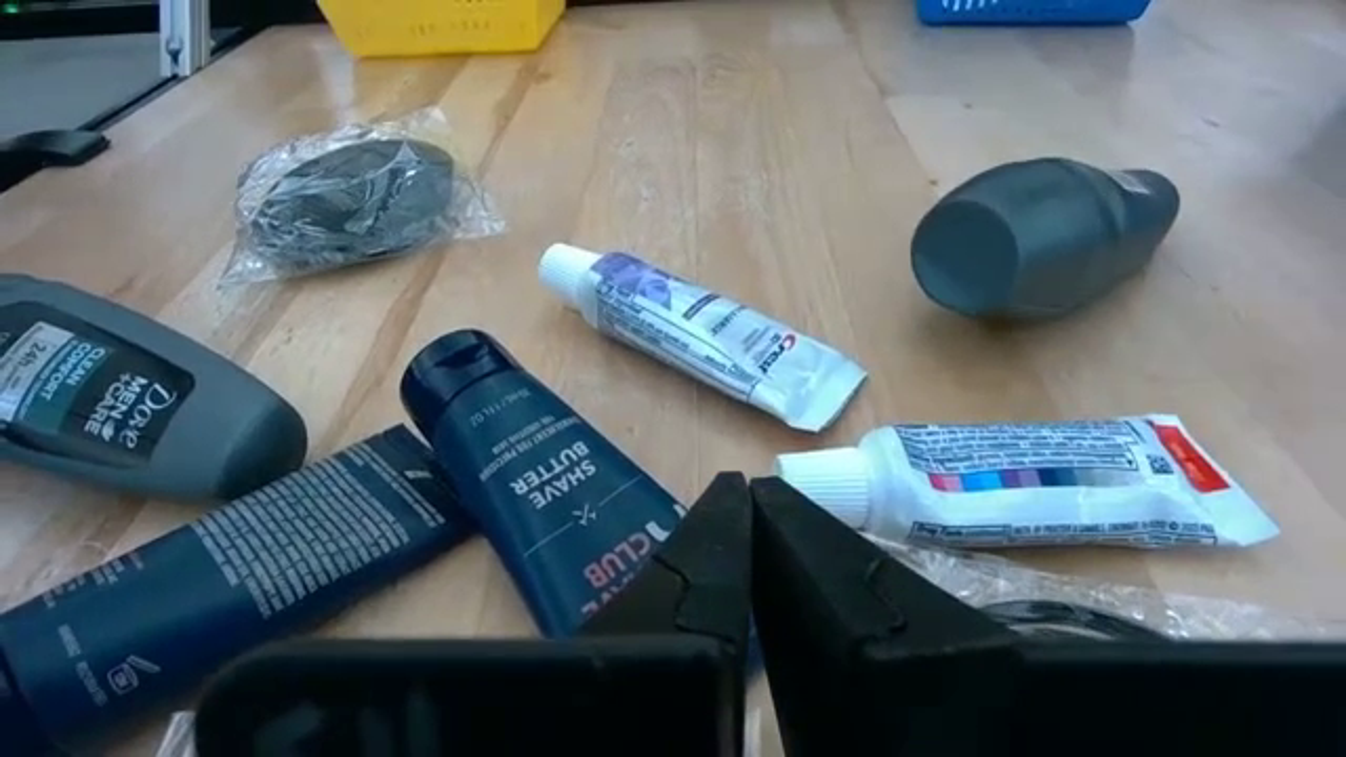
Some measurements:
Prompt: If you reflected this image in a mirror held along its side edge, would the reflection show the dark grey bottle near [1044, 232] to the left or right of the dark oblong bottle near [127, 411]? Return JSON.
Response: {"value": "left"}

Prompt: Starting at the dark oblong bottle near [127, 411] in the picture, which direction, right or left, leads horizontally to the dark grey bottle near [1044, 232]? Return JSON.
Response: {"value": "right"}

